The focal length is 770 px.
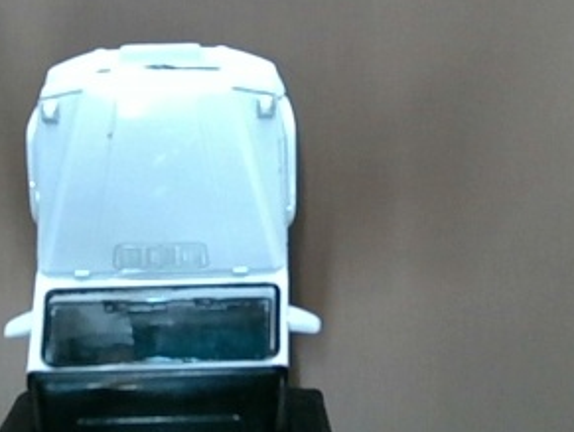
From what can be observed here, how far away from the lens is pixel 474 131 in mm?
171

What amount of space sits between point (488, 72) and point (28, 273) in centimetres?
11.1

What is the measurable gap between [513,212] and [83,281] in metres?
0.10

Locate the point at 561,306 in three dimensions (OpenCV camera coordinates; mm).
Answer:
(63, 20, 185)

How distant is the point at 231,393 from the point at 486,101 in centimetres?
8.5

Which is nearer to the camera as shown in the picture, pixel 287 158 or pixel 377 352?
pixel 287 158

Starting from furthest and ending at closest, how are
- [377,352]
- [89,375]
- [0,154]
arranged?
[377,352], [0,154], [89,375]

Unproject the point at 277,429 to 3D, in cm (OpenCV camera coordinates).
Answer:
(-0.2, 3.6, 13.5)

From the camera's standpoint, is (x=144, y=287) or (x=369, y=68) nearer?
(x=144, y=287)

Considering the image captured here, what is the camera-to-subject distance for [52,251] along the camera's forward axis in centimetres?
13.5

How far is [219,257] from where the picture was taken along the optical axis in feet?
0.45

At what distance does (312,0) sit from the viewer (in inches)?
6.30

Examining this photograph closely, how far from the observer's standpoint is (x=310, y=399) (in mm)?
158

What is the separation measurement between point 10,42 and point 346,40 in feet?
0.23

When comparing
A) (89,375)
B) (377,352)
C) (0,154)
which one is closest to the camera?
(89,375)

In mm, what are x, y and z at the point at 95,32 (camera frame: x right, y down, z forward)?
(-41, -39, 157)

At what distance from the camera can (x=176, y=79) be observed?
0.13 metres

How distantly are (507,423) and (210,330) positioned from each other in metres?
0.09

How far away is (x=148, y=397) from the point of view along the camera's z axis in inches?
5.12

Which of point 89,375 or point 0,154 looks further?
point 0,154

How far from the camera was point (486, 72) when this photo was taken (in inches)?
6.62

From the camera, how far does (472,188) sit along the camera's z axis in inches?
6.89
